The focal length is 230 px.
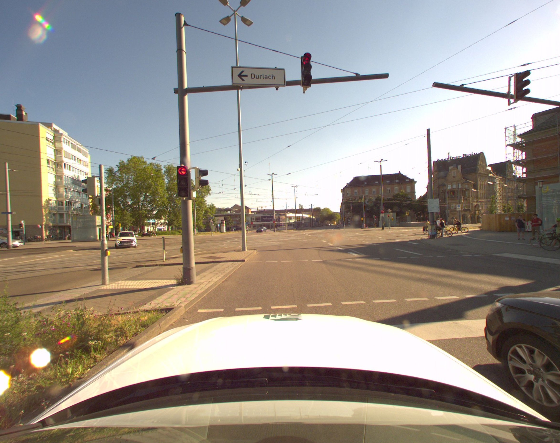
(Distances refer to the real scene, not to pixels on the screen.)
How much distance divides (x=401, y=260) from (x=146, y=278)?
9.83m

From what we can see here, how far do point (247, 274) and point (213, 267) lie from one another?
2.20 metres

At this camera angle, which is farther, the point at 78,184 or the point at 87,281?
the point at 78,184

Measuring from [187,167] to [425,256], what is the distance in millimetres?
11366

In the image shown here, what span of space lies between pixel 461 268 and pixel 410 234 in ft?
76.1

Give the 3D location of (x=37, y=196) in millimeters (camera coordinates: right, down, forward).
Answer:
(-47003, -4733, 44922)

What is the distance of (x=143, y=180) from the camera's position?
52.8m

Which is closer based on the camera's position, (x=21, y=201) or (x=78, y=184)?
(x=21, y=201)

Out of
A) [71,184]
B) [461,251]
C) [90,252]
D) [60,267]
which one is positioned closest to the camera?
[60,267]

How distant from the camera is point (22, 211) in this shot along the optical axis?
145 feet

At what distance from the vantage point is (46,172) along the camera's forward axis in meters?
46.9

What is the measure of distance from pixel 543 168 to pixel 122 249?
43812 millimetres

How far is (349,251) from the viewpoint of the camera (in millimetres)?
13955

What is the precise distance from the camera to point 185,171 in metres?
6.09

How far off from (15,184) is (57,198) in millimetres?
6397

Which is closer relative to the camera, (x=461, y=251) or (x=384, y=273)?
(x=384, y=273)

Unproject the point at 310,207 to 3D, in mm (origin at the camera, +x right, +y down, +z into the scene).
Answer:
(7989, -3439, 60140)

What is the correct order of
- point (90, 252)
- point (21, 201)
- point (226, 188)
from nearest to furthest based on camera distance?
point (90, 252), point (226, 188), point (21, 201)

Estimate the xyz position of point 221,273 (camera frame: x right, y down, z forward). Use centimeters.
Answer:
(-193, 170, 761)

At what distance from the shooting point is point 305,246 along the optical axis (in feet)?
56.9

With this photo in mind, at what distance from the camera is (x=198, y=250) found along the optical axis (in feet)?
53.9

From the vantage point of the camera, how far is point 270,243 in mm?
19985

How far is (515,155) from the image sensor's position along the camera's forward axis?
26704 mm
